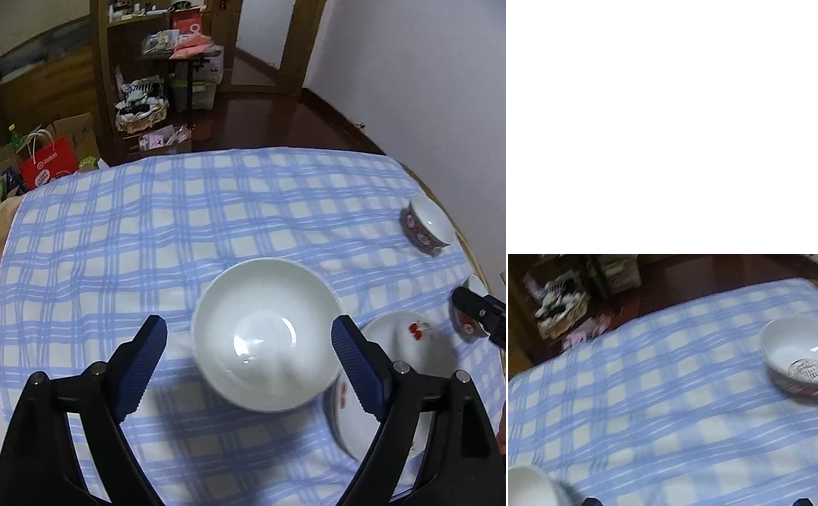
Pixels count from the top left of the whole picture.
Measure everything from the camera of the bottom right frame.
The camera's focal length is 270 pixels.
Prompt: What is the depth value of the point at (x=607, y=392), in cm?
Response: 36.9 centimetres

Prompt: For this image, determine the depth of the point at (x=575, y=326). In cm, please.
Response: 126.2 centimetres

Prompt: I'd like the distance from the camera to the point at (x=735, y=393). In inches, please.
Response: 11.6 inches

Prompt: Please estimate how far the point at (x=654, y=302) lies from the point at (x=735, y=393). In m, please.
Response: 1.247 metres

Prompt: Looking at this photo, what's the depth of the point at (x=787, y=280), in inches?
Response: 18.3 inches

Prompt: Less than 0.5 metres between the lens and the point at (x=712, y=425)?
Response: Yes

